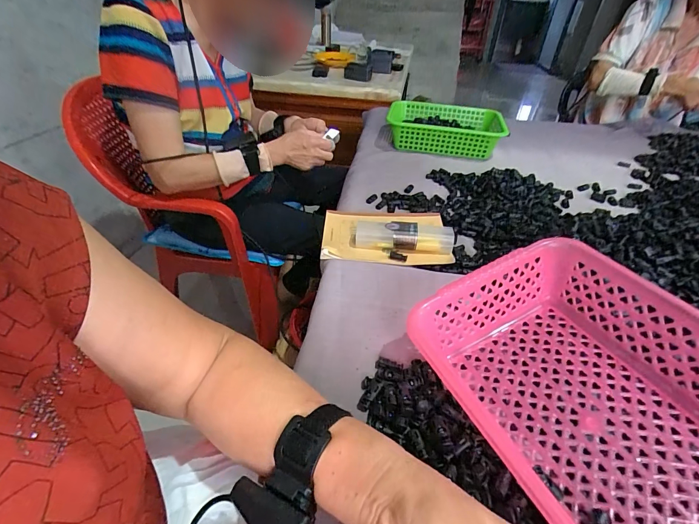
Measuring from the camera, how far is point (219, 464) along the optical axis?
0.392 meters

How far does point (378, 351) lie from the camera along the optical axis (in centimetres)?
41.7

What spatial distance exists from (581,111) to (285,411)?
1571 mm

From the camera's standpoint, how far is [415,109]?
3.384ft

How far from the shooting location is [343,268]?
53.0 centimetres

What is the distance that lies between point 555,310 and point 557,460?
170 millimetres

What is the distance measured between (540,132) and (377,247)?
830 mm

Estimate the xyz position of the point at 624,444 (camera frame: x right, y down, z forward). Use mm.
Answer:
(238, 158, 309)

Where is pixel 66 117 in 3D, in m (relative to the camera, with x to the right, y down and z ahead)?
(-0.586, -0.299, 0.734)

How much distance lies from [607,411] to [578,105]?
4.575 feet

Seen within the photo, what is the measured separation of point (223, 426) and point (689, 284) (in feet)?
1.727

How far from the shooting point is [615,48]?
43.10 inches

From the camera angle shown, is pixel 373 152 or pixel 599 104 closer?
pixel 373 152

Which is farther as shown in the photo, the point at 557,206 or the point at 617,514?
the point at 557,206

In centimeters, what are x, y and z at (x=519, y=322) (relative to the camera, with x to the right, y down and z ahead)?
(19.7, 7.0, 41.4)

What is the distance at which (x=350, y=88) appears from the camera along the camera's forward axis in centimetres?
164.5

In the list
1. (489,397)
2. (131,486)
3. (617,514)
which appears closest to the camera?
(131,486)

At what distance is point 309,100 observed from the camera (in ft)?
5.563

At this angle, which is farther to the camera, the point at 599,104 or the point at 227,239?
the point at 599,104

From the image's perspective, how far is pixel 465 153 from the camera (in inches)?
36.00

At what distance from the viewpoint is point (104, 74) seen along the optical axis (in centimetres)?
61.3

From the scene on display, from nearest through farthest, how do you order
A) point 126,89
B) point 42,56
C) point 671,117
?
point 126,89
point 42,56
point 671,117

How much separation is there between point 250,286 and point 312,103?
1169 millimetres
